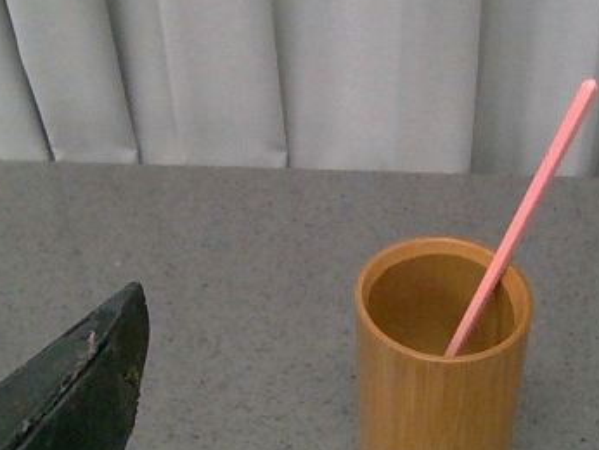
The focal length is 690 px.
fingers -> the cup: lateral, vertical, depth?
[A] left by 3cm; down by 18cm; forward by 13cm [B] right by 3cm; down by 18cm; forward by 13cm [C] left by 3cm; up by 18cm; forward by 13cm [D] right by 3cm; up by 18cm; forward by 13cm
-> B
